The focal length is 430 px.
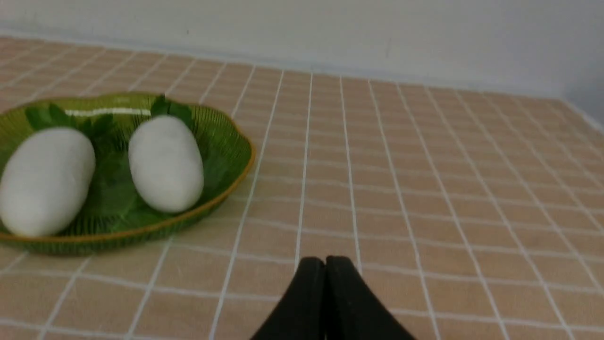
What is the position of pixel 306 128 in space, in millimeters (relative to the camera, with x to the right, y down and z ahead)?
(-6, -61, 534)

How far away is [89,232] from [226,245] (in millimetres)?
105

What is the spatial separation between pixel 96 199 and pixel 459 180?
14.21 inches

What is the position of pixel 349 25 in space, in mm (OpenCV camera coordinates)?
(63, -249, 703)

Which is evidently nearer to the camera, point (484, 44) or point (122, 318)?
point (122, 318)

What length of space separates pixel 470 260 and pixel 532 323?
6.7cm

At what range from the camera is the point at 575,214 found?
0.434m

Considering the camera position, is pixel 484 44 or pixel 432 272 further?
pixel 484 44

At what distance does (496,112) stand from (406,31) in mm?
193

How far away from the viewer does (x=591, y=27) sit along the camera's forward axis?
67.4 cm

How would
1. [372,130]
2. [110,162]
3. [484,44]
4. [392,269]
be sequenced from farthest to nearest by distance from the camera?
[484,44] > [372,130] > [110,162] > [392,269]

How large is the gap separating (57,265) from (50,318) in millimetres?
47

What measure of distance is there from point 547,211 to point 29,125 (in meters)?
0.510

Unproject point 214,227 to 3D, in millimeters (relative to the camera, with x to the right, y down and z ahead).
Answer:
(-80, 41, 357)

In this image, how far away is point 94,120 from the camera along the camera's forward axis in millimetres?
435

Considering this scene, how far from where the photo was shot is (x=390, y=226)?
386mm

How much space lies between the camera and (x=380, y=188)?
0.438 m

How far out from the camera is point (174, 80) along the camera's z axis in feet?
2.027

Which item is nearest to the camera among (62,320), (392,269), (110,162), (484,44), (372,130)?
(62,320)

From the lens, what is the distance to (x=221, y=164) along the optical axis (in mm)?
416

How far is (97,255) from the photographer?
12.31 inches

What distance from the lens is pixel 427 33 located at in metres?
0.701

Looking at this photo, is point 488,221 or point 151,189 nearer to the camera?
point 151,189
